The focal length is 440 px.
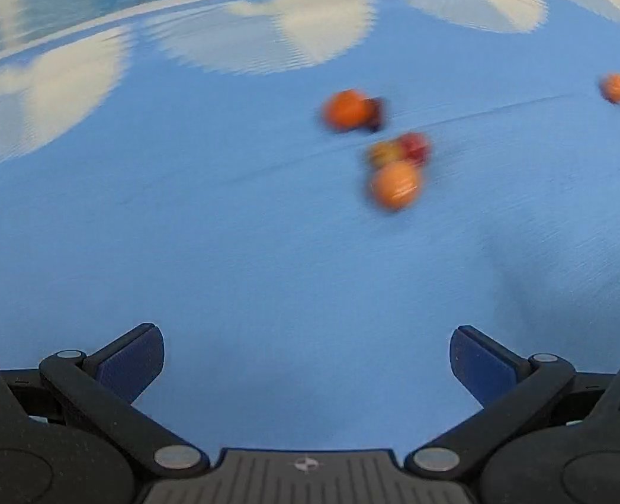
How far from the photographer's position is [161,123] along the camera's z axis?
0.387m

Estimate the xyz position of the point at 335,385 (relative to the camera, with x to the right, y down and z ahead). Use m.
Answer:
(0.017, 0.090, 0.287)

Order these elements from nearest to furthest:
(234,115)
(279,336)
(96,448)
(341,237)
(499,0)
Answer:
1. (96,448)
2. (279,336)
3. (341,237)
4. (234,115)
5. (499,0)

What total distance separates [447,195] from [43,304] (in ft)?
1.137

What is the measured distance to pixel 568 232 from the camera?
13.58 inches

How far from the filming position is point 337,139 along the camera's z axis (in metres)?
0.382

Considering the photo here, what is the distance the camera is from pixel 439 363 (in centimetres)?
29.5

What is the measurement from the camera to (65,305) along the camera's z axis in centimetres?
30.6

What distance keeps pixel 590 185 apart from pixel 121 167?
451 millimetres

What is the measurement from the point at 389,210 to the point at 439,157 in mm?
76

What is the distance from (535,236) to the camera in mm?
343

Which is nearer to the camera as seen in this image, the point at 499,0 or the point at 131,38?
the point at 131,38

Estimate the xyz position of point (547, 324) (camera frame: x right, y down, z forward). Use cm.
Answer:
(18.6, 6.0, 30.7)

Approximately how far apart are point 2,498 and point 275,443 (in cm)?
24.3

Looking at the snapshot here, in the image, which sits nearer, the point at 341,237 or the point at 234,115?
the point at 341,237

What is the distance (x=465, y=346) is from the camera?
0.132m

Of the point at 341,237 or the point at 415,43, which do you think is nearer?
the point at 341,237

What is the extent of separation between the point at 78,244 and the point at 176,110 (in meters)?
0.159

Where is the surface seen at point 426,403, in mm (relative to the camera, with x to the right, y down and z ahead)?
(79, 104, 281)

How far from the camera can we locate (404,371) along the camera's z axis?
292 mm

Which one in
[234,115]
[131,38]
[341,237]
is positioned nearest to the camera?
[341,237]

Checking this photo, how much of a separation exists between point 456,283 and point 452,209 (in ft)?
0.219

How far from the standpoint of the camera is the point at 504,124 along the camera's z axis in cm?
40.0
